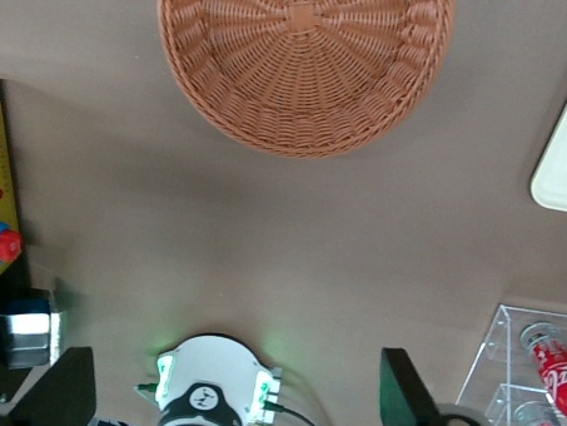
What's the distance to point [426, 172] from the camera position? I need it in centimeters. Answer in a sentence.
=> It's roughly 60.7 centimetres from the lens.
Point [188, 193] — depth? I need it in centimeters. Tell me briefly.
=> Looks like 65.1 centimetres.
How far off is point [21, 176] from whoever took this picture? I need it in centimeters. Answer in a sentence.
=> Point [21, 176] sits about 65.8 centimetres away.
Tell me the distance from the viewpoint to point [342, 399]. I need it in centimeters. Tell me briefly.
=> 82.4 centimetres from the camera.
